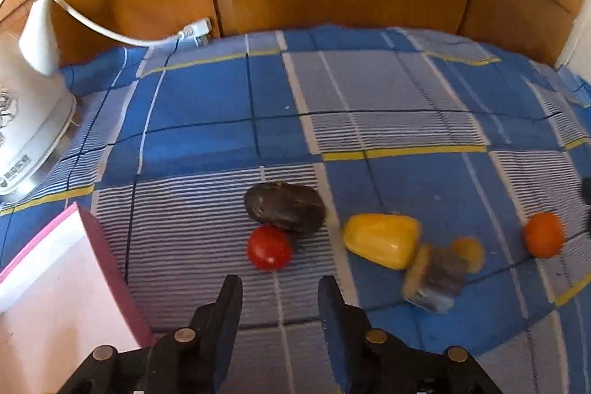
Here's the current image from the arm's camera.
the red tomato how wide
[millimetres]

23mm.

